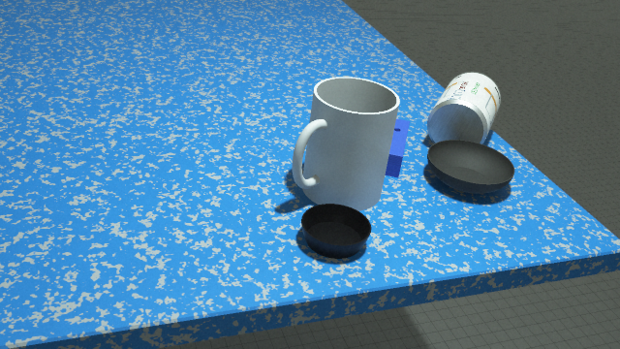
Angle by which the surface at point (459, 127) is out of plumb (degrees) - 0 degrees
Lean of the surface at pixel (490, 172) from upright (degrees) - 56 degrees
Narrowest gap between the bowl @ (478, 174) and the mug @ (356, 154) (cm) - 6.0 centimeters
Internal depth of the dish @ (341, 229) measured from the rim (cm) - 1.8 centimeters
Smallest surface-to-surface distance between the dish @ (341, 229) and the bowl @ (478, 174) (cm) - 12.8 centimeters
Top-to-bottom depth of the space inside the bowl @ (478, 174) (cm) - 2.5 centimeters
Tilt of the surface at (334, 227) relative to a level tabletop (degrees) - 1 degree
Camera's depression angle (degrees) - 31 degrees
